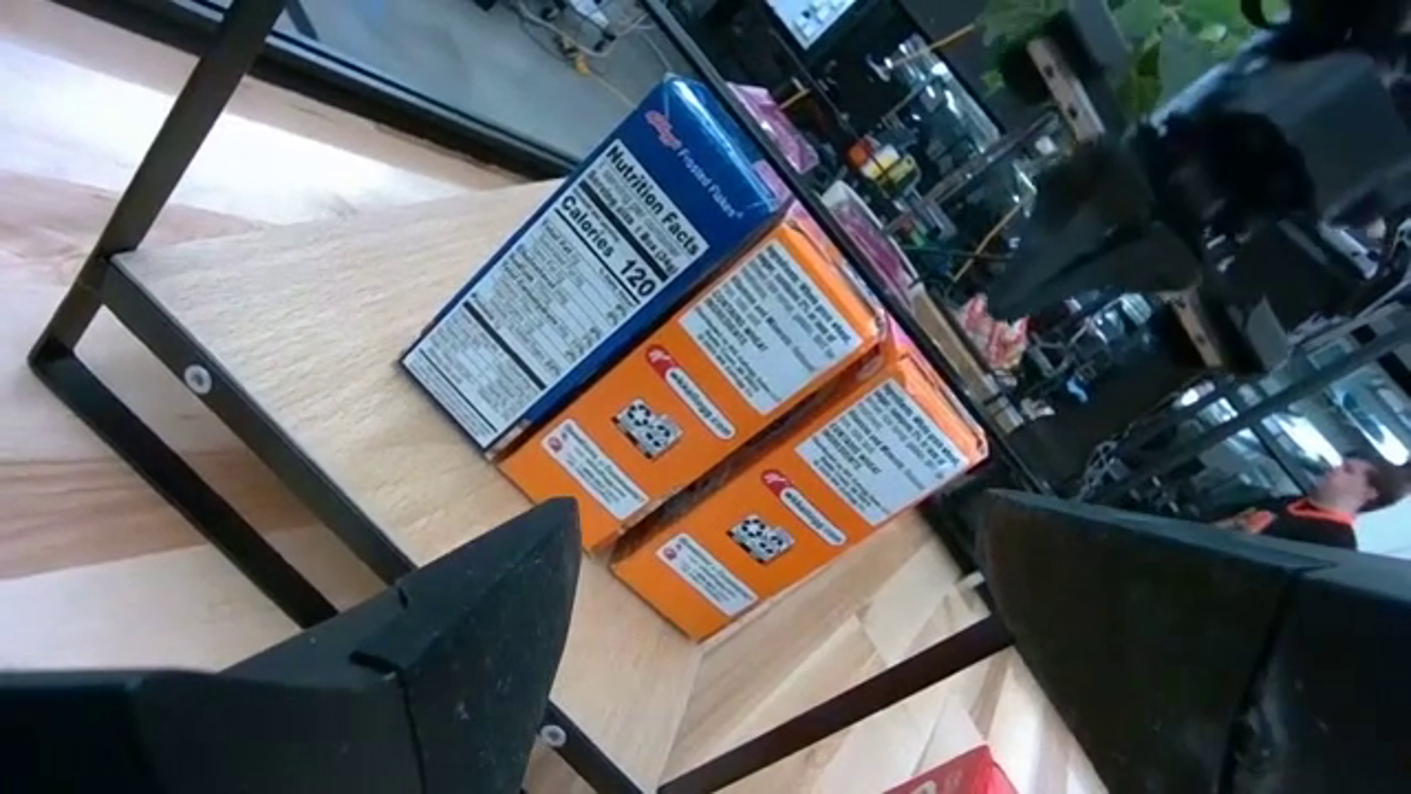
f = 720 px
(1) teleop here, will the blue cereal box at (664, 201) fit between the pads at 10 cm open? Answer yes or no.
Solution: yes
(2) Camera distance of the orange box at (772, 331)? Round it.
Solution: 19 cm
